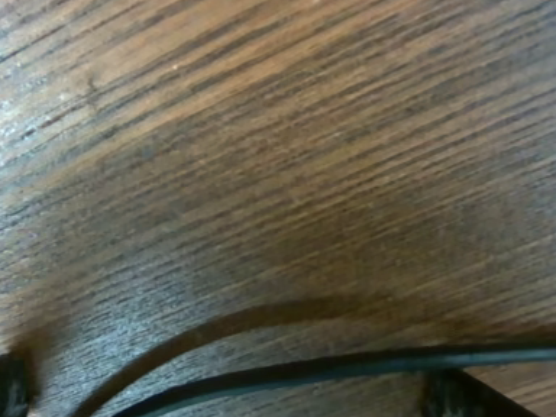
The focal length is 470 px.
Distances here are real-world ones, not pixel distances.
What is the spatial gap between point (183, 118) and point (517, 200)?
61mm

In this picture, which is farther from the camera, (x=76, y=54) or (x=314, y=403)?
(x=314, y=403)

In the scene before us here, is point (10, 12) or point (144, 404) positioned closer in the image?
point (10, 12)

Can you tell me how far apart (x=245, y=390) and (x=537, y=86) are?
78mm

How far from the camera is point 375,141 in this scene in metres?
0.08

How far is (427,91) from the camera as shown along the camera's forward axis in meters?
0.08

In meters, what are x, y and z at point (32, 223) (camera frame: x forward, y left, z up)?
(0.082, 0.045, -0.003)

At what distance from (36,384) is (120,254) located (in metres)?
0.04

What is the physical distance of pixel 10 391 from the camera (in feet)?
0.28

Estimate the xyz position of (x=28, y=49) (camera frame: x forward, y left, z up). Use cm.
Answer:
(7.2, 4.0, 2.5)

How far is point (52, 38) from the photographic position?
0.234 ft

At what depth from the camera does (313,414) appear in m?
0.10

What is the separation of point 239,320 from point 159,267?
0.064 feet

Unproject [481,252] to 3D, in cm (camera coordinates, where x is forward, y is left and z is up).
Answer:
(9.2, -3.8, -0.8)

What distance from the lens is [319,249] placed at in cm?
8.9

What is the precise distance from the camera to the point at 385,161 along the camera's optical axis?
0.08 metres

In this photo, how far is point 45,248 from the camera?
0.276ft

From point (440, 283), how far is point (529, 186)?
0.02 meters

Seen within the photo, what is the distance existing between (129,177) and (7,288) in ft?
0.11

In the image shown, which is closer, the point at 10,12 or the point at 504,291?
the point at 10,12

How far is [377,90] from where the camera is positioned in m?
0.08
